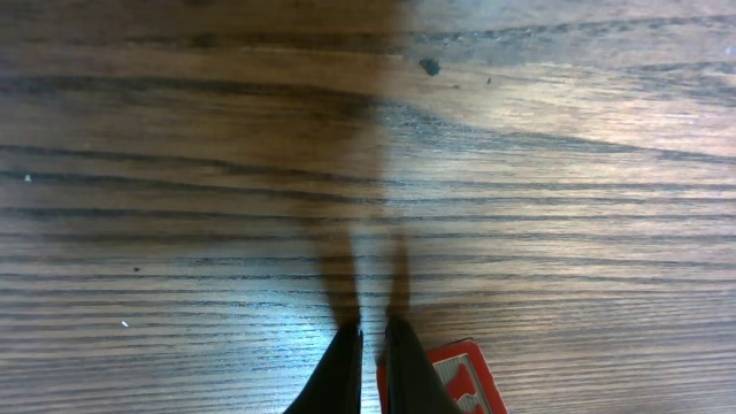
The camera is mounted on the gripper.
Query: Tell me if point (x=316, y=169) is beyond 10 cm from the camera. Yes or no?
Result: no
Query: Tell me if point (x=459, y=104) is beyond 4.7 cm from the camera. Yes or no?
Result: yes
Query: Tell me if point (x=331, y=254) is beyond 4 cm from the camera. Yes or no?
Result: yes
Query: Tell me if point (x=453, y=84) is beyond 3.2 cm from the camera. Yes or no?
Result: yes
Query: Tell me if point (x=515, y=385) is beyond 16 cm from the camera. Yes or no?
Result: no
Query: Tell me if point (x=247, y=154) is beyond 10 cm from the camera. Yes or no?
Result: no
